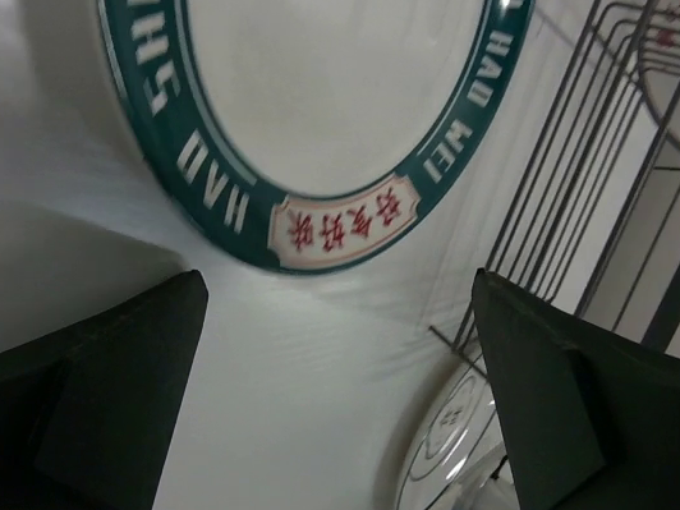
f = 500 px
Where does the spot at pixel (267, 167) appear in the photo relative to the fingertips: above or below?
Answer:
Above
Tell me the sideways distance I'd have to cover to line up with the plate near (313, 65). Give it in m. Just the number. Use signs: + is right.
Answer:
-0.006
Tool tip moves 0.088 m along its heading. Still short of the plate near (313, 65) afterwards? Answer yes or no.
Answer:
No
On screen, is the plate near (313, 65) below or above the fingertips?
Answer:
Above
